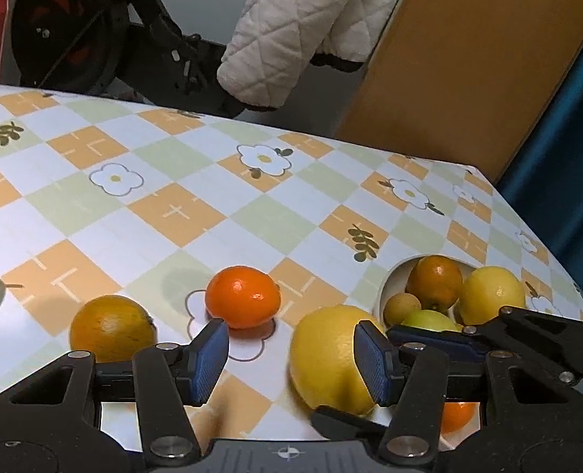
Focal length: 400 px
The actual distance between the spot at 347,458 and the exercise bike at 93,14 is close to 119.3 centimeters.
The bright tangerine at 243,298 lies at roughly 22.2 centimeters from the camera.
Along the camera's viewing axis, the exercise bike at 93,14 is 89.1 centimeters out.
From where the picture was taken, the held lemon at 326,364 is about 19.3 centimeters away.
From the look of it, the checked tablecloth at 83,191 is 27.3 centimeters from the camera.
From where the picture was taken, the duller orange at 113,328 is about 16.5 centimeters away.
The distance between the lens and the spot at 347,458 is 5.8 centimeters.
